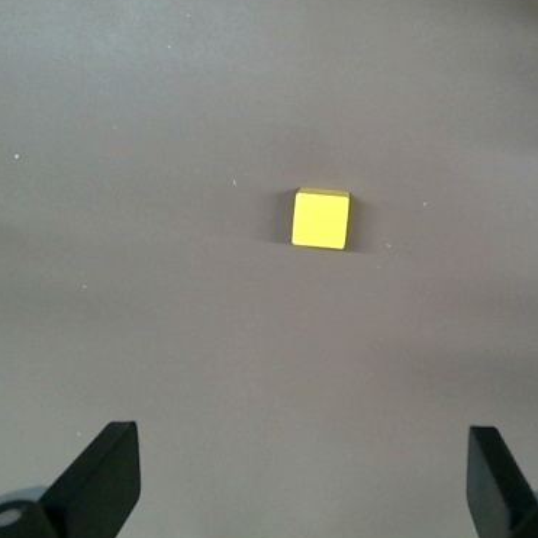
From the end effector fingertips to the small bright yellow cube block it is 366 mm.
